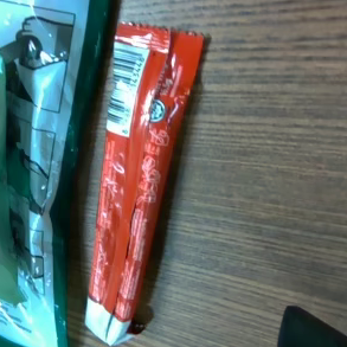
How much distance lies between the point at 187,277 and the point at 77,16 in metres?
0.114

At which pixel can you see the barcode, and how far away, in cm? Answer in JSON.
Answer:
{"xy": [127, 84], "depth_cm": 14.1}

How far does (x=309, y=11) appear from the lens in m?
0.121

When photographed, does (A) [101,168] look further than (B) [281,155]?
Yes

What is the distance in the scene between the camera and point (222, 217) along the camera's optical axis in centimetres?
15.2

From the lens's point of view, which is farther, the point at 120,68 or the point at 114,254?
the point at 114,254

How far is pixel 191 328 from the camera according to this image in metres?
0.175

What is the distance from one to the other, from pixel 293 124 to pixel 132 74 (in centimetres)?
5.8

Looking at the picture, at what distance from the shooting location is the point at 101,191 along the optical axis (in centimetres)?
15.9

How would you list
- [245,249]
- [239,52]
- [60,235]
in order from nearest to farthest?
[239,52], [245,249], [60,235]

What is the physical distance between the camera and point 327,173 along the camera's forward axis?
13.3cm

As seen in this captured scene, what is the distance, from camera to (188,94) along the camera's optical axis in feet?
0.458

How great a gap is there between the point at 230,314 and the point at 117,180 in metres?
0.074

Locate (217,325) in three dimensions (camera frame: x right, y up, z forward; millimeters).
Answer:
(19, -66, 168)

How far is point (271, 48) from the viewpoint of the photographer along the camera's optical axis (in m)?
0.128

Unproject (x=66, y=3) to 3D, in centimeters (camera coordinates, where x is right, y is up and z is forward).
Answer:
(-3.9, 6.3, 13.8)

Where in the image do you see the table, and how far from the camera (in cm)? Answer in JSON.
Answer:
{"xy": [340, 149], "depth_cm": 12.9}

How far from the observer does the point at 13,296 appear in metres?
0.181

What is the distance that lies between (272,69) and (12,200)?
135 millimetres
